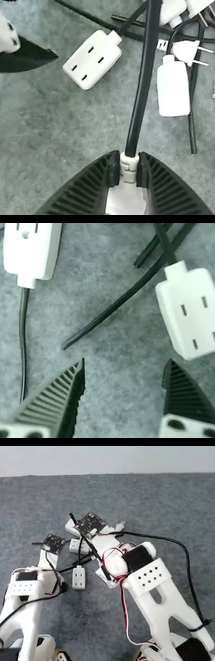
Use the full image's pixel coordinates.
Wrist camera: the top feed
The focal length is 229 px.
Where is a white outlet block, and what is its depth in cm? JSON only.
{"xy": [91, 60], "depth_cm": 20.6}
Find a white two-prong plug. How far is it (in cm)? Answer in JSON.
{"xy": [125, 199], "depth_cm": 13.2}
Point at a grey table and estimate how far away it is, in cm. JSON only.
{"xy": [39, 132], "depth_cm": 23.4}
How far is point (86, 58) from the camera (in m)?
0.206
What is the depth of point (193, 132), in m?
0.244
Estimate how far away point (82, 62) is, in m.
0.206
